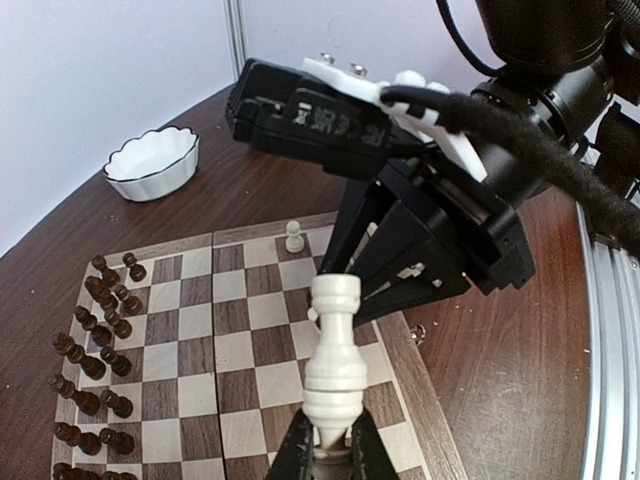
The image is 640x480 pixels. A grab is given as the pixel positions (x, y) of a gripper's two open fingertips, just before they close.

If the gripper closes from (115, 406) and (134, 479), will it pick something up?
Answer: No

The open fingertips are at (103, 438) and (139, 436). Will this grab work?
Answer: Yes

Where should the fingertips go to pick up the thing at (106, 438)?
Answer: [[114, 465], [130, 419]]

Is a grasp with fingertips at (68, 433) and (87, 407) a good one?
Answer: No

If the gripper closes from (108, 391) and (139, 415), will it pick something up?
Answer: Yes

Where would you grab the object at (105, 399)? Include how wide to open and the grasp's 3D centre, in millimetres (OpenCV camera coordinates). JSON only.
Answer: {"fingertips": [[102, 412], [139, 401]], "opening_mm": 33, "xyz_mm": [-146, 110, 187]}

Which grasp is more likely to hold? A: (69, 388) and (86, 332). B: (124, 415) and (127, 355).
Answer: A

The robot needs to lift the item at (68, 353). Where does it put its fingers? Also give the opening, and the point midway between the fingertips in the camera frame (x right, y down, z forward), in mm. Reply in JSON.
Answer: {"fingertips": [[57, 368], [108, 354]], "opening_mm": 51, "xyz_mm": [-182, 82, 193]}

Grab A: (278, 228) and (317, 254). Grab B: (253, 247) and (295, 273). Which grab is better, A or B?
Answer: A

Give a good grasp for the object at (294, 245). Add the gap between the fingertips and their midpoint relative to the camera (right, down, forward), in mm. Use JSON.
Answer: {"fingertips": [[284, 233], [305, 253]], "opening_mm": 32, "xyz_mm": [-30, -6, 292]}

